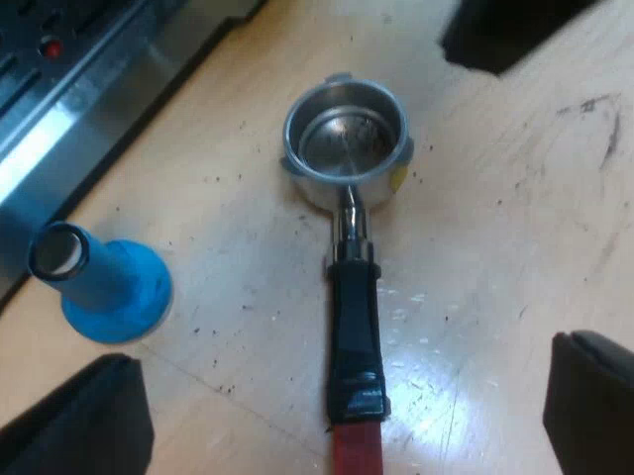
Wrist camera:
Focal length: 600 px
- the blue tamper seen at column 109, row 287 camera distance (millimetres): 254
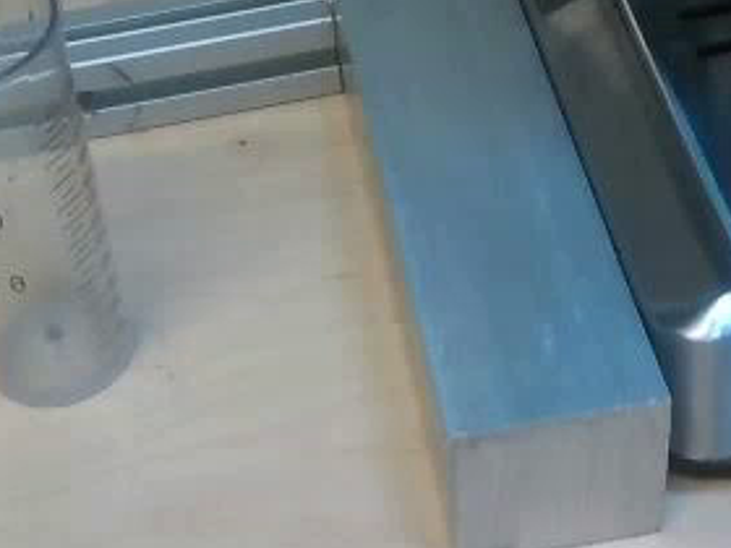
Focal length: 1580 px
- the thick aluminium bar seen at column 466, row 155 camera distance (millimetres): 410
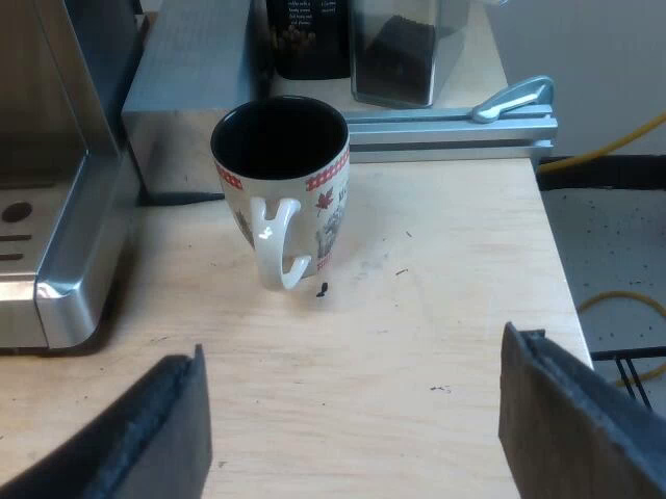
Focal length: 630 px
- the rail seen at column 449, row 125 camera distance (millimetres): 500
